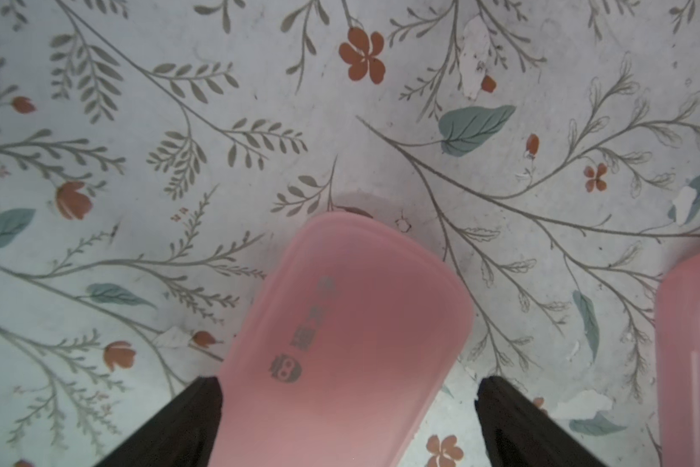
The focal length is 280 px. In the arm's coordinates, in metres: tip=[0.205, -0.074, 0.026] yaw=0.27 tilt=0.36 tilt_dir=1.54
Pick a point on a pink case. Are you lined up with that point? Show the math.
Pink case: at (349, 341)
Going straight down, the gripper lands at: (352, 357)
Error right in the picture ≈ -0.001 m
Error up in the picture ≈ 0.007 m
Picture right, in the arm's axes = (cos(yaw), sin(yaw)) = (cos(0.27), sin(0.27)) = (0.964, 0.267)
Picture up, in the arm's axes = (-sin(yaw), cos(yaw)) = (-0.267, 0.964)
Move = error right × picture right + error up × picture up = -0.001 × (0.964, 0.267) + 0.007 × (-0.267, 0.964) = (-0.003, 0.006) m
Target = tip + move = (0.205, -0.074) + (-0.003, 0.006) = (0.202, -0.068) m
Distance to move = √((-0.003)² + 0.006²) = 0.007 m
Lined up (within 0.02 m)? 0.007 < 0.02, so yes
